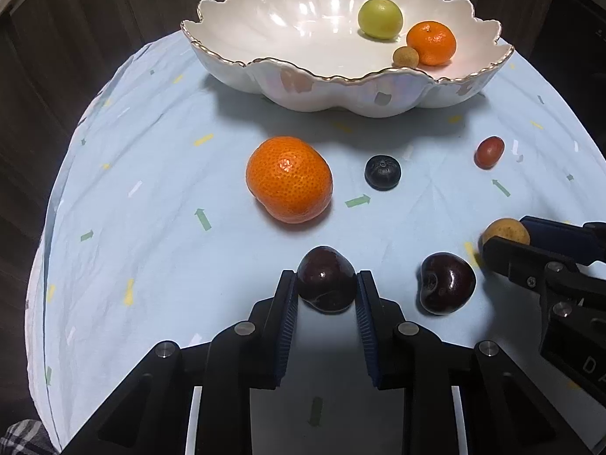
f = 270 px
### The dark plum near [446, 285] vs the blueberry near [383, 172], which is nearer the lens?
the dark plum

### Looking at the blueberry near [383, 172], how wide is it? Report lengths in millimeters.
about 21 mm

